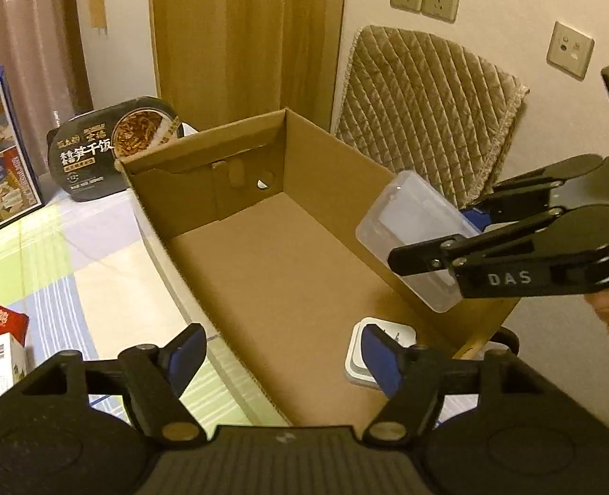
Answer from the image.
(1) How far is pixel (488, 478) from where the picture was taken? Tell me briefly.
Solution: Depth: 0.044 meters.
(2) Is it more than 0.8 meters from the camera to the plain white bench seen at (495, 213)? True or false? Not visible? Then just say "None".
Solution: None
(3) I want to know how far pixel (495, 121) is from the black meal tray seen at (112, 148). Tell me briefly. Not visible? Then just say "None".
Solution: Approximately 0.647 meters.
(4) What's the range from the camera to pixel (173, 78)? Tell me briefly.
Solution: Depth: 0.608 meters.
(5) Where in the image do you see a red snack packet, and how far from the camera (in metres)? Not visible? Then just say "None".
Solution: (0, 322), 0.263 meters
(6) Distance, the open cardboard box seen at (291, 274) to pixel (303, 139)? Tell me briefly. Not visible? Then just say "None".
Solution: Approximately 0.152 meters.
